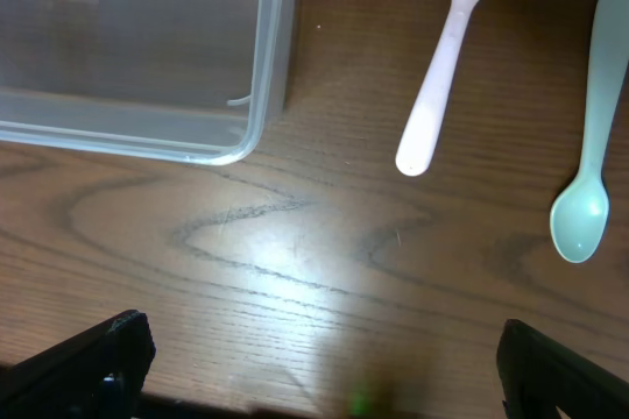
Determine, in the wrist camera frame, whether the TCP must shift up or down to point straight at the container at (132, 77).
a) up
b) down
a) up
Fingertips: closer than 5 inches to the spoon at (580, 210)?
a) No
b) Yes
a) No
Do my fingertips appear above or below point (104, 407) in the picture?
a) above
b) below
a) above
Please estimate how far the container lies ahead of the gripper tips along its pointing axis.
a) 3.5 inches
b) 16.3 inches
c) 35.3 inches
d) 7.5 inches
d) 7.5 inches
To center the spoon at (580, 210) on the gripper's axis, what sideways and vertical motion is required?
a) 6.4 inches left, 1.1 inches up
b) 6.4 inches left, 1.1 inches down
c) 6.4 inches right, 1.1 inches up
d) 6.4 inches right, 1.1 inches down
d) 6.4 inches right, 1.1 inches down
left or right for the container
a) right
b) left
b) left
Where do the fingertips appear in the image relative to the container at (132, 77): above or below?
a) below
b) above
a) below
